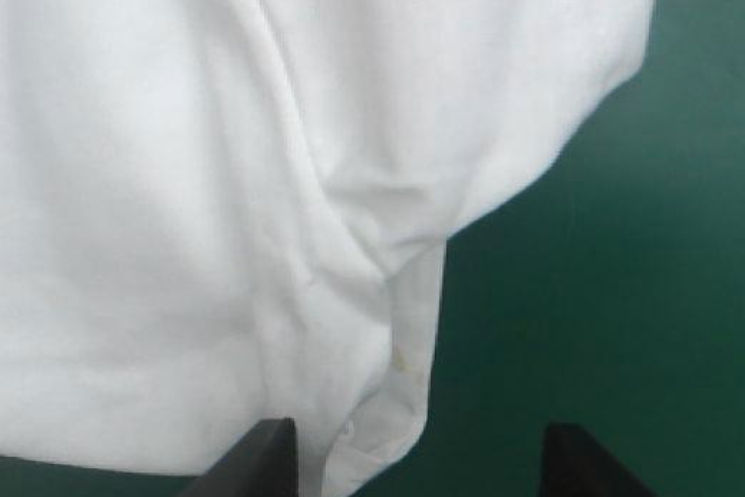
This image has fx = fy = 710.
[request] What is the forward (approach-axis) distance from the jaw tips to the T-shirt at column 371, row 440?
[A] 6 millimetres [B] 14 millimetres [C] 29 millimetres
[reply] C
